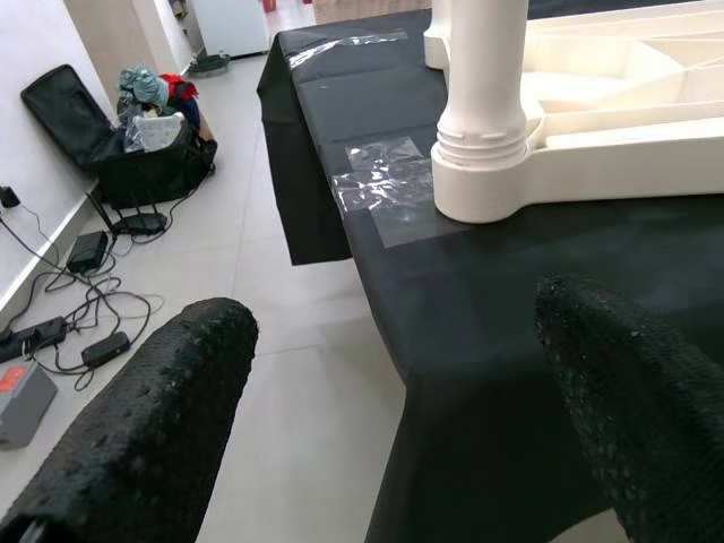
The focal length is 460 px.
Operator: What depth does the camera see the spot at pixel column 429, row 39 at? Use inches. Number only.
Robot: 19
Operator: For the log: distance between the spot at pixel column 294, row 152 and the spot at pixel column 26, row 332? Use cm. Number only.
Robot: 93
